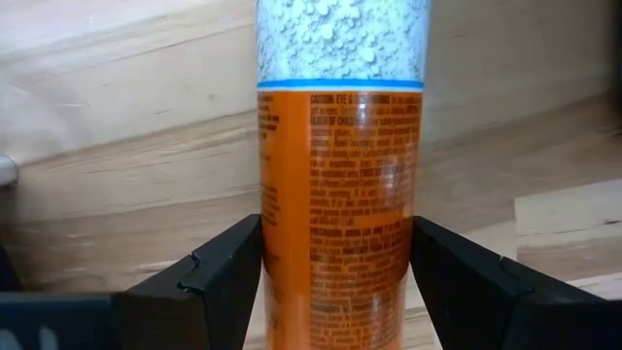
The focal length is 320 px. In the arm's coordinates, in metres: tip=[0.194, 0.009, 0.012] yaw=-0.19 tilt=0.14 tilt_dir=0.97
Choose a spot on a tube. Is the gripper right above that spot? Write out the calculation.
Tube: at (341, 242)
Where the gripper would land: (342, 232)
Offset right in the image ≈ -0.004 m
Offset up in the image ≈ 0.008 m (measured in the arm's xy plane; from this camera angle, the point appears below the landing spot)
Image right, in the arm's axes = (cos(yaw), sin(yaw)) = (cos(-0.19), sin(-0.19)) = (0.982, -0.189)
Image up, in the arm's axes = (-sin(yaw), cos(yaw)) = (0.189, 0.982)
Move = offset right · image right + offset up · image up = -0.004 · (0.982, -0.189) + 0.008 · (0.189, 0.982) = (-0.002, 0.009) m
Target = tip + move = (0.194, 0.009) + (-0.002, 0.009) = (0.192, 0.018) m
Distance to move = √((-0.002)² + 0.009²) = 0.009 m
Lined up (within 0.02 m)? 0.009 < 0.02, so yes
